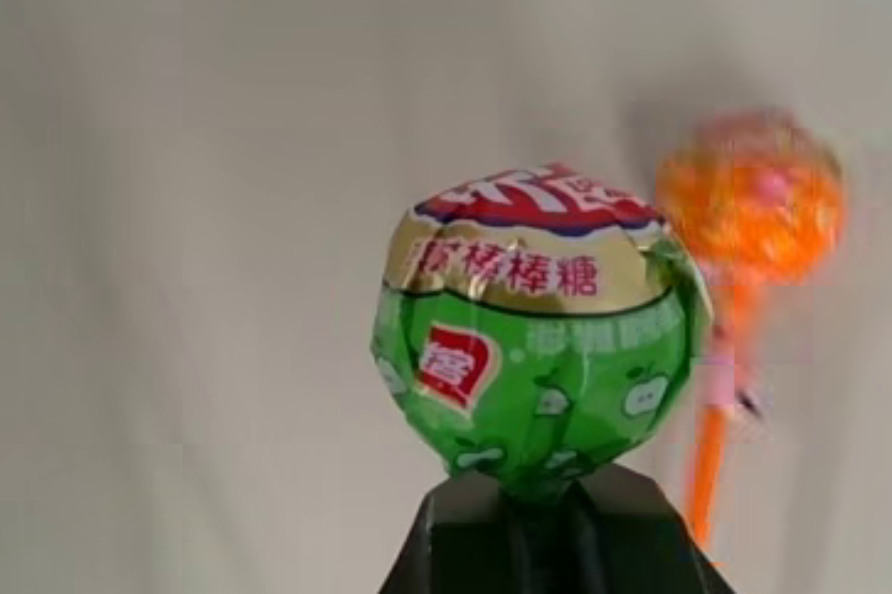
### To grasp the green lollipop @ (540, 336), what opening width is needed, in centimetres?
2.9

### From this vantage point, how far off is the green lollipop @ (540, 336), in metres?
0.078

